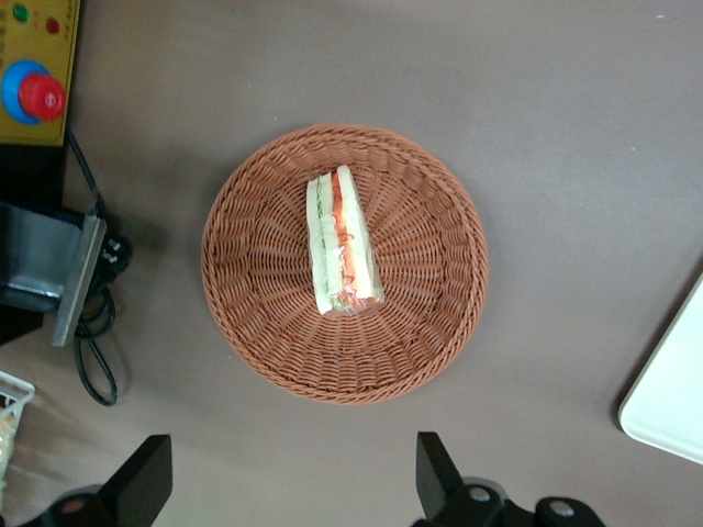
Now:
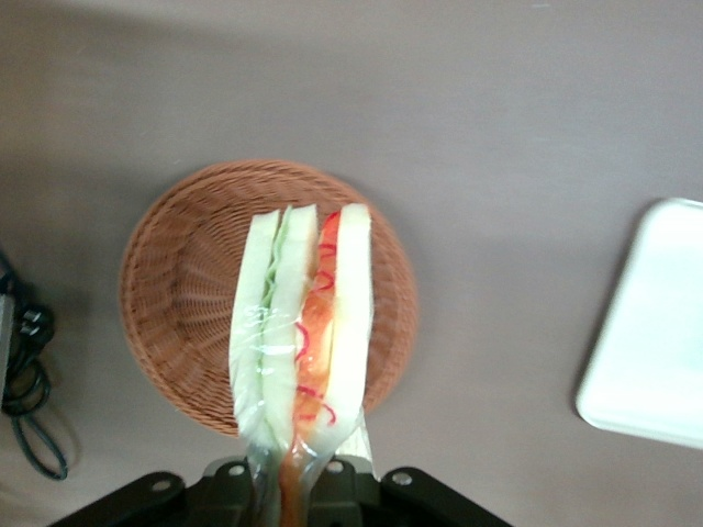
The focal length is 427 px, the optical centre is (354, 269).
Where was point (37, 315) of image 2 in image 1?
[117, 245]
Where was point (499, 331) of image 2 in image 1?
[555, 329]
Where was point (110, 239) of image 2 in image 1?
[197, 183]
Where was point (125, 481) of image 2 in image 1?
[167, 417]
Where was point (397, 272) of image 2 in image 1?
[476, 255]
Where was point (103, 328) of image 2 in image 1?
[174, 268]
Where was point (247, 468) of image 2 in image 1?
on the gripper
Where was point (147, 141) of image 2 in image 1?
[251, 93]
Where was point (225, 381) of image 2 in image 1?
[283, 336]
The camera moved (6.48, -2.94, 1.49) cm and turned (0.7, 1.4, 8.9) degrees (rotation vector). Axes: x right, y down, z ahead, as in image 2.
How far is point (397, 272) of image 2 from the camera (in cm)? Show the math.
In image 1: (476, 255)
Lens distortion: small
Corrected for the turn = (476, 255) rotated by (-0.7, -1.4, -8.9) degrees = (462, 243)
Disparity in x = 462 - 397 = 65 px
Pixels from centre = 462 - 354 = 108 px
Depth = (focal length * move right - pixels from centre * move ahead) / disparity = (427 * 6.48 - 108 * 1.49) / 65 = (2766.96 - 160.92) / 65 = 2606.04 / 65 = 40.1 cm
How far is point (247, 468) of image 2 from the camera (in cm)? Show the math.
In image 1: it moves with the camera, so can't triangulate
Estimated depth: about 11.5 cm
